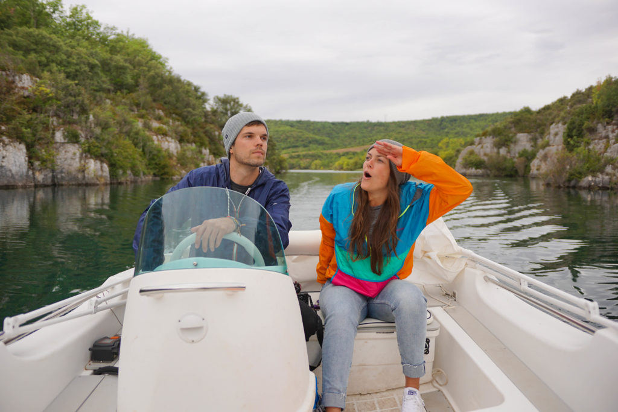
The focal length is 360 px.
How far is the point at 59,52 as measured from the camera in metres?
29.1

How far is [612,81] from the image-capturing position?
1193 inches

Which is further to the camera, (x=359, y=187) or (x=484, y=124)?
(x=484, y=124)

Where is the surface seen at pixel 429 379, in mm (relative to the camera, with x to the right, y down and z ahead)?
(667, 959, 2004)

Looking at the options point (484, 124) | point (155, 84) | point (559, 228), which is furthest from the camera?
point (484, 124)

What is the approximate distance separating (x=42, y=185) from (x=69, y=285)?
2044 cm

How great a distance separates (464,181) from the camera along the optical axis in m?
1.82

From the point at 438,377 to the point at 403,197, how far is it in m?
1.03

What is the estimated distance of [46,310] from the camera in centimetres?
151

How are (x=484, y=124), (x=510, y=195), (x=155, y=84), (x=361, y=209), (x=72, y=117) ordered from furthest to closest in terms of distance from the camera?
(x=484, y=124), (x=155, y=84), (x=72, y=117), (x=510, y=195), (x=361, y=209)

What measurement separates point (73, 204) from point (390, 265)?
1615cm

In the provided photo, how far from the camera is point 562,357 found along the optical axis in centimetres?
150

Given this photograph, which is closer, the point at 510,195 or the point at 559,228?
the point at 559,228

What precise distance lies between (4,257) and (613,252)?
12.4 meters

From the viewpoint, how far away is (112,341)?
1.83m

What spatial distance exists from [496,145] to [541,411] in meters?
61.0

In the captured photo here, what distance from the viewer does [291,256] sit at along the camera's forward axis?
2801 millimetres

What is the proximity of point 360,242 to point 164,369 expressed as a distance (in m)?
1.16

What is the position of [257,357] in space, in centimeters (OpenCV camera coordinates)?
(-15, 44, 105)

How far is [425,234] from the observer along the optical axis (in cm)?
275

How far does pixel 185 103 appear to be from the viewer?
159 ft

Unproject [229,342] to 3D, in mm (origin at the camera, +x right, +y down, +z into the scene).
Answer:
(-225, 386, 1020)
